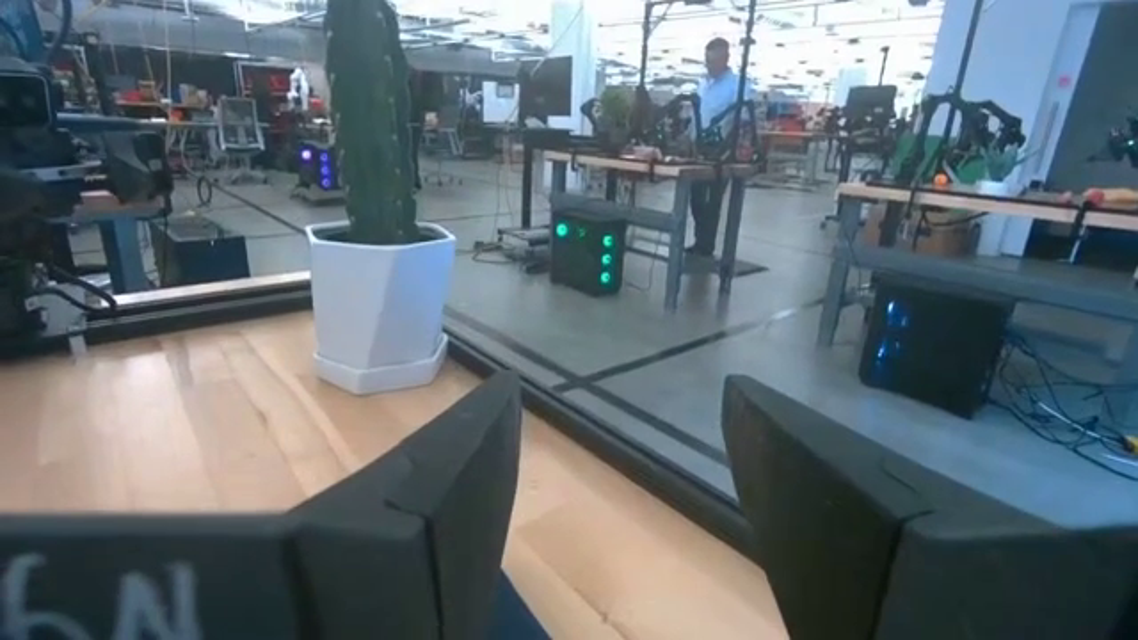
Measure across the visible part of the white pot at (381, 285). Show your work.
Real size ≈ 11.6 cm
Edges: (313, 307), (443, 307)
Apparent size = 443 - 313 = 130 px
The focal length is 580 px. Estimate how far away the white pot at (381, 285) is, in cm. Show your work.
Depth = focal length × real size / apparent size = 580 × 11.6 / 130 = 51.8 cm
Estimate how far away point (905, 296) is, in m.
2.302
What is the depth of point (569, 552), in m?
0.353
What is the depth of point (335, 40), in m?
0.467
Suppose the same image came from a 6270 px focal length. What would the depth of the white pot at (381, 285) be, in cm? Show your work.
Depth = focal length × real size / apparent size = 6270 × 11.6 / 130 = 559.5 cm
